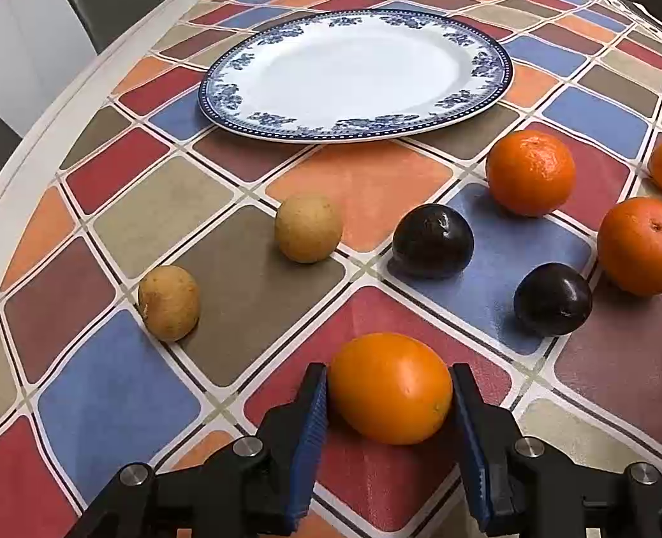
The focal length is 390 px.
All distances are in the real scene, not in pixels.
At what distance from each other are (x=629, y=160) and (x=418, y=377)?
19.2cm

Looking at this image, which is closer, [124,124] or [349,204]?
[349,204]

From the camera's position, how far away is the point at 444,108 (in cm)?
19.2

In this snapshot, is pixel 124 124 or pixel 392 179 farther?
pixel 124 124

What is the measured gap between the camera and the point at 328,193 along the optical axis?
18.0cm

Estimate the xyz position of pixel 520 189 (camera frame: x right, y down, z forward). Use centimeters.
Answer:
(7.3, -3.2, 13.9)

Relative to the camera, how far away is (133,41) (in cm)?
41.7

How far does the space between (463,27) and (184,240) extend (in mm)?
265

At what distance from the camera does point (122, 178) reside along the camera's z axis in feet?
0.709

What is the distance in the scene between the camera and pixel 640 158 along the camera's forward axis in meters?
0.174

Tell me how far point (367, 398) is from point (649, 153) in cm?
23.0

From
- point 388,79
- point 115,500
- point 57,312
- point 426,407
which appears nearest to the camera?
point 115,500

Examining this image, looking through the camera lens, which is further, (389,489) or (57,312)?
(57,312)

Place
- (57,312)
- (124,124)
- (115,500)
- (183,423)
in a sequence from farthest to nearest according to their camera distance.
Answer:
(124,124)
(57,312)
(183,423)
(115,500)

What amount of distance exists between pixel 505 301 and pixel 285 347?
0.082 meters

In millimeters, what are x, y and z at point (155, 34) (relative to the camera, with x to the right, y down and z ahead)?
(-241, -301, 409)

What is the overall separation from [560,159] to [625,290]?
60 mm

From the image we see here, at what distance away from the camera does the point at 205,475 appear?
0.068 meters

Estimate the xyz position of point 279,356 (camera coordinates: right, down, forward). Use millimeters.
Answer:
(-18, 30, 135)

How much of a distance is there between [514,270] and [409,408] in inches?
3.14

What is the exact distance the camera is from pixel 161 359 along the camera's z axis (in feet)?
0.460

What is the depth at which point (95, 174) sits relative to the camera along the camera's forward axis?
22.5 cm

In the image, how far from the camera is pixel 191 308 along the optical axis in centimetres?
13.7
